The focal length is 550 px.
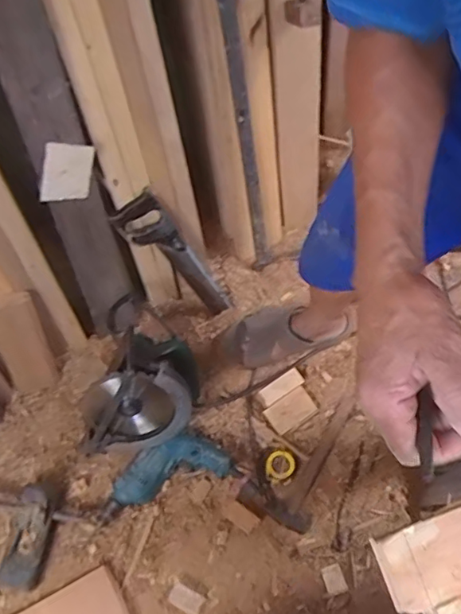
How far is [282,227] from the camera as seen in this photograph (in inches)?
49.42

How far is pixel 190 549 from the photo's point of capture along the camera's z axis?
3.268ft

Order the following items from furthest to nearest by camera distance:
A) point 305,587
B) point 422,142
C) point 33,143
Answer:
point 305,587 > point 33,143 > point 422,142

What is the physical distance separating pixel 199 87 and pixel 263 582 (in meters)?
0.943

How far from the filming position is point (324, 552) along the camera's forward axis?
998mm

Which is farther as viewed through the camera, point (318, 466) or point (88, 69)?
point (318, 466)

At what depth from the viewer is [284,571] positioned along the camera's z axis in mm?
983

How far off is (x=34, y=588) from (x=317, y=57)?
1103 mm

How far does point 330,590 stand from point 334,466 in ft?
0.738

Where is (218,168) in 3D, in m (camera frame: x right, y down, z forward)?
(-0.022, -0.273, 1.102)

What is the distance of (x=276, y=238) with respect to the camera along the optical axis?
4.123 feet

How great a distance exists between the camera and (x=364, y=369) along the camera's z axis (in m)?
0.356

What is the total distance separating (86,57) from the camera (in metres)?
0.845

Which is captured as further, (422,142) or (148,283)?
(148,283)

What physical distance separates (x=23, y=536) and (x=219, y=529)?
34.5 centimetres

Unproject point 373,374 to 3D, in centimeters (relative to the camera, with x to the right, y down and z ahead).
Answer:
(9.3, 4.4, 34.9)

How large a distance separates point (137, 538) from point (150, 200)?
2.037ft

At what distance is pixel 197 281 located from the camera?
1.137 meters

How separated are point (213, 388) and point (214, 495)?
0.213m

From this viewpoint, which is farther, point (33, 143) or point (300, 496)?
point (300, 496)

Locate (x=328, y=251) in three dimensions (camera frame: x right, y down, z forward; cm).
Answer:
(13.1, -7.3, 72.7)

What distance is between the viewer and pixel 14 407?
3.553ft

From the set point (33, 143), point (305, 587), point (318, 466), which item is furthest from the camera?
point (318, 466)
